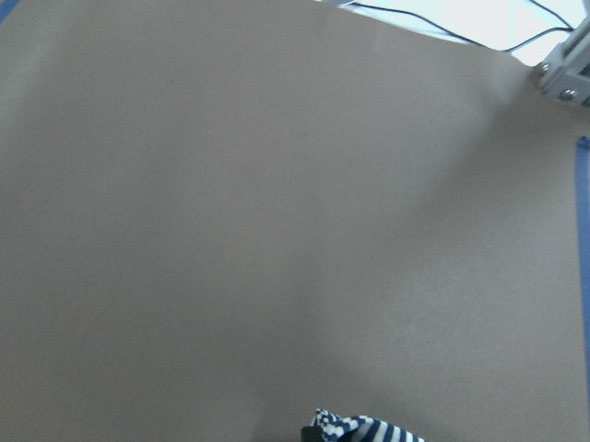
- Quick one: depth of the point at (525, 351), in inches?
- about 9.0 in
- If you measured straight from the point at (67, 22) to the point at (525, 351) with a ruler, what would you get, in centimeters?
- about 33.8 cm
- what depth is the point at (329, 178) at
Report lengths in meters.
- about 0.256 m
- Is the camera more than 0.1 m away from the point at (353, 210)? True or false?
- true
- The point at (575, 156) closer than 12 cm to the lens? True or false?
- false
